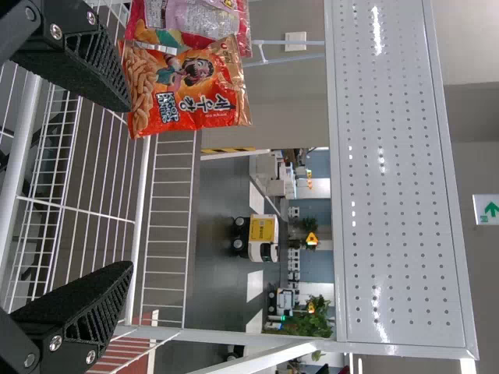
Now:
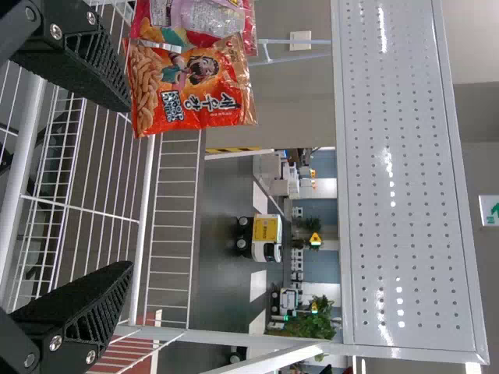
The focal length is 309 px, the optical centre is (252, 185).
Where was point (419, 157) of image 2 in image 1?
[410, 157]
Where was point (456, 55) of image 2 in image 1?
[449, 56]
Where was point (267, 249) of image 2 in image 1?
[264, 249]
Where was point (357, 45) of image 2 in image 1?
[350, 47]
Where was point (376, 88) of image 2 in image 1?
[369, 89]
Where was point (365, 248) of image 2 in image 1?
[358, 249]
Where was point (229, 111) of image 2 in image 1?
[224, 112]
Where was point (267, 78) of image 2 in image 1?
[263, 78]
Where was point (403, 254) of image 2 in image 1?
[395, 253]
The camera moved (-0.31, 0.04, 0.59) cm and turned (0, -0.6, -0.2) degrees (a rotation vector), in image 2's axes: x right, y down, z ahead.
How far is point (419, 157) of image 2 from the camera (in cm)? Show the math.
In image 1: (410, 157)
Lens distortion: small
Without the rotation = (410, 157) rotated by (0, 0.6, 0.2) degrees = (414, 157)
Parallax in x = 414 − 419 = -5 px, too small to triangulate
Estimated depth ≈ 49.0 cm
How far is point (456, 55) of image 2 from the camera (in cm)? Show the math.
In image 1: (449, 56)
Lens distortion: small
Without the rotation = (449, 56) rotated by (0, 0.6, 0.2) degrees = (454, 56)
Parallax in x = 454 − 456 = -2 px, too small to triangulate
Estimated depth ≈ 153.2 cm
